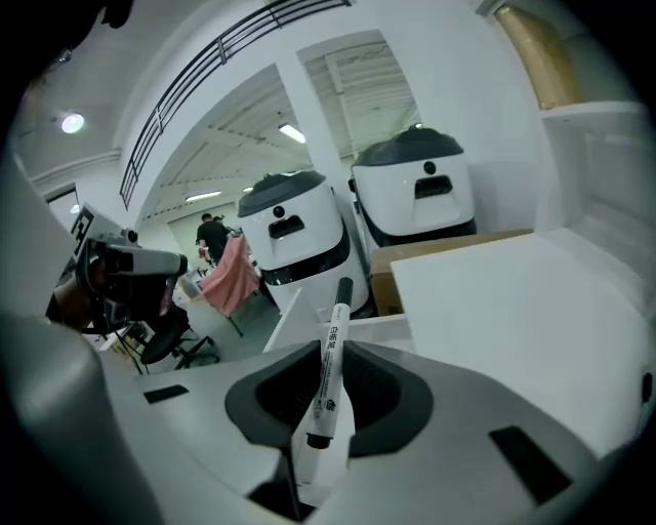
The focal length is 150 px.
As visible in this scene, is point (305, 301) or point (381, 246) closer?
point (305, 301)

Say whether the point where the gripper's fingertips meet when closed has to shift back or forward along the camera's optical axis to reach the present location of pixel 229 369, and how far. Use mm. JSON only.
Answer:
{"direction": "back", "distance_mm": 46}

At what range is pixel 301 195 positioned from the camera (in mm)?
651

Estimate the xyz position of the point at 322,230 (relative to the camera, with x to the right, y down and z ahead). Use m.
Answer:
(-0.033, -0.166, 0.727)

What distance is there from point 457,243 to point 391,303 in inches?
11.35

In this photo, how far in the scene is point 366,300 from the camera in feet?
3.213

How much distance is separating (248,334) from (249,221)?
1.461 metres

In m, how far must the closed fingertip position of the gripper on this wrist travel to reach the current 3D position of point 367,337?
0.290

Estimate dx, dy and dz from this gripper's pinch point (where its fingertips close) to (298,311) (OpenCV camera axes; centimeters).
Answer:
(-5.9, 4.7, 21.4)

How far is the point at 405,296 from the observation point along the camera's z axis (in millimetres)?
205

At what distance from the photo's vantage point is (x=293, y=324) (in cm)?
29.2

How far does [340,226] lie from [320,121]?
1.029 metres

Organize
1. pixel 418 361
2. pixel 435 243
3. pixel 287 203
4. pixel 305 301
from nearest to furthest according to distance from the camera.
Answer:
1. pixel 418 361
2. pixel 305 301
3. pixel 435 243
4. pixel 287 203

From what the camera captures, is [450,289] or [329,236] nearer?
[450,289]

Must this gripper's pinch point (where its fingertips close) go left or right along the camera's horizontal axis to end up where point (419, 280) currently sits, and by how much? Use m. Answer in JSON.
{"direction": "right", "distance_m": 0.150}

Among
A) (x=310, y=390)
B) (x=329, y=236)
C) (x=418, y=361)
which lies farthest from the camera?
(x=329, y=236)

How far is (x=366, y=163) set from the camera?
1.859 ft

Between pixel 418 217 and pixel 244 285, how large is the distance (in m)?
1.561

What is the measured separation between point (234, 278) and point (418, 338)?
1608mm

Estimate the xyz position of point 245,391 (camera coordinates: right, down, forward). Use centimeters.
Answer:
(-3.4, 5.2, 4.8)

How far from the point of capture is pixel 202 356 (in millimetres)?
1371

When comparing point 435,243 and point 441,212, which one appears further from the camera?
point 441,212

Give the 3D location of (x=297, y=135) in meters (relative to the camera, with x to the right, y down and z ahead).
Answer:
(-0.619, -2.534, 2.482)

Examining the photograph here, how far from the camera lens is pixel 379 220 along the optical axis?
0.650 m

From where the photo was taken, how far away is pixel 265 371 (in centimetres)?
6.4

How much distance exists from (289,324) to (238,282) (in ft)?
4.555

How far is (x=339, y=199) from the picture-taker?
1.239 meters
